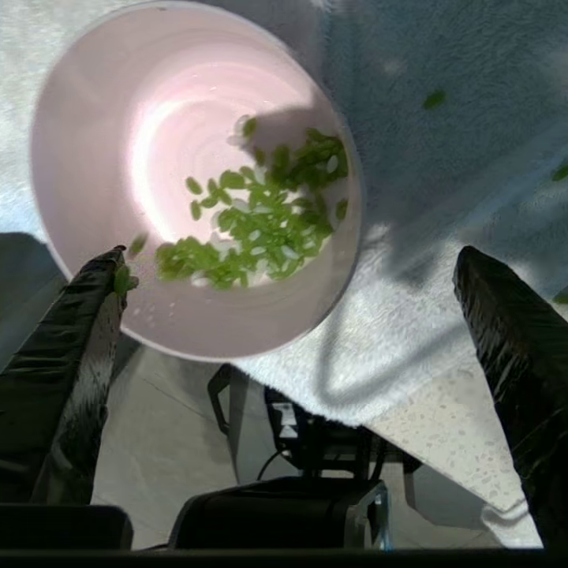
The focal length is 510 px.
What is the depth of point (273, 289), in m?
0.215
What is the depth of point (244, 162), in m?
0.198
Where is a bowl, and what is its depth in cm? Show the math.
Pixel: (173, 68)
Edges: (65, 53), (330, 310)
Apparent span = √((330 - 65)² + (310 - 53)²) = 369 px
Actual span ≈ 12.9 cm
Depth = focal length × actual span / apparent span = 510 × 12.9 / 369 = 17.8 cm
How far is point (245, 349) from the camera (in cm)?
19.7
